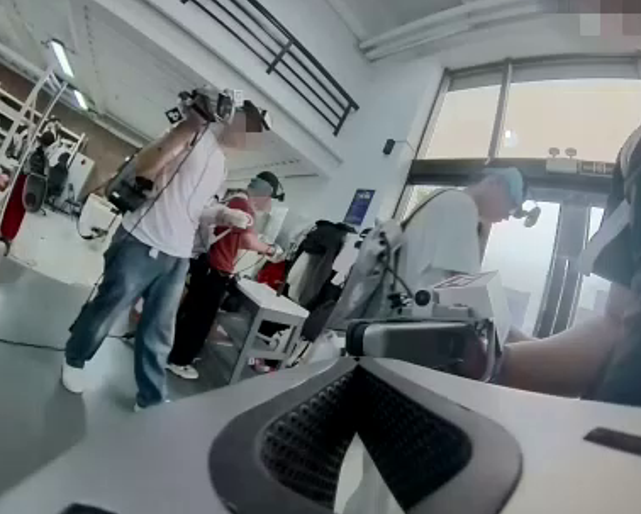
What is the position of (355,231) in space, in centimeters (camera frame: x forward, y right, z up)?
(256.8, 35.0, 25.7)

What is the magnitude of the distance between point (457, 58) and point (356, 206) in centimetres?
263.9

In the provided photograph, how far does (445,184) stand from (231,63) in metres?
2.600

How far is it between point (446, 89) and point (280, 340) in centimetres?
383.7

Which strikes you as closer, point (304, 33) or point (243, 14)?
point (243, 14)

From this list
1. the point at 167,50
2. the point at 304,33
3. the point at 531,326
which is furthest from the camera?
the point at 304,33

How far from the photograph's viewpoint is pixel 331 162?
3.347 meters

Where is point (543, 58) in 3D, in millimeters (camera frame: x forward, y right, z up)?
(1901, 2702, 2426)

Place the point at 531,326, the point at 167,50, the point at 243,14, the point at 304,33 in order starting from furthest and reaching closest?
the point at 304,33, the point at 243,14, the point at 167,50, the point at 531,326

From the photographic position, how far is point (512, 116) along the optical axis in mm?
2099

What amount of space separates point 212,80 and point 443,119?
2787 millimetres

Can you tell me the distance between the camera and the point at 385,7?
2.810 metres

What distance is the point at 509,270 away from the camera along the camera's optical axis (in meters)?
1.789

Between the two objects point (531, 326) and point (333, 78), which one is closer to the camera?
point (531, 326)

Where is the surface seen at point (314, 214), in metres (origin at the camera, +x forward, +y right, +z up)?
(3.332, -0.083, 0.554)

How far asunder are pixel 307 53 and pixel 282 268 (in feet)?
9.281

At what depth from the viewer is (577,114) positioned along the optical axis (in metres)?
1.575

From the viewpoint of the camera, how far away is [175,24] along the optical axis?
69.70 inches

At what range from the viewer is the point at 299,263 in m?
2.488

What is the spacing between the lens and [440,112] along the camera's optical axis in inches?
112.76

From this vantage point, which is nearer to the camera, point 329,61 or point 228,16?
point 228,16

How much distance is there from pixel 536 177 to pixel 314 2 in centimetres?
385.3

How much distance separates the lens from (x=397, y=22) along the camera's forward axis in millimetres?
2993
